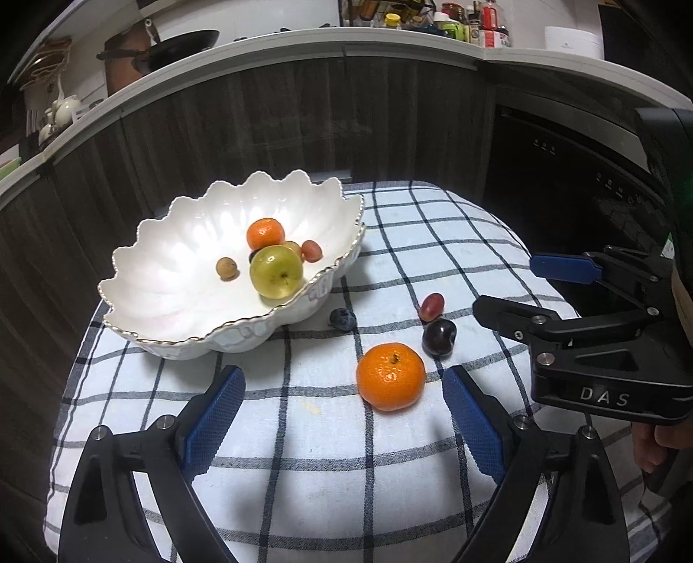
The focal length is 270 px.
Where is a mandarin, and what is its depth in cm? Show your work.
Position in the image: (265, 233)
Edges: (246, 238), (283, 227)
Apparent size = sqrt((283 - 246)^2 + (238 - 227)^2) = 39 px
True size ≈ 4.2 cm
Depth = focal length * true size / apparent size = 270 * 4.2 / 39 = 29.1 cm
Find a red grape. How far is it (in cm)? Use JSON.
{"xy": [432, 305], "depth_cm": 21.5}
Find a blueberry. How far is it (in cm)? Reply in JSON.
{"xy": [343, 319], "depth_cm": 21.3}
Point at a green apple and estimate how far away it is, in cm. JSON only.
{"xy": [276, 272], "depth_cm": 21.5}
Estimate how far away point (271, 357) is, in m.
0.204
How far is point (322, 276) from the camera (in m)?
0.165
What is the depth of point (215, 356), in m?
0.207
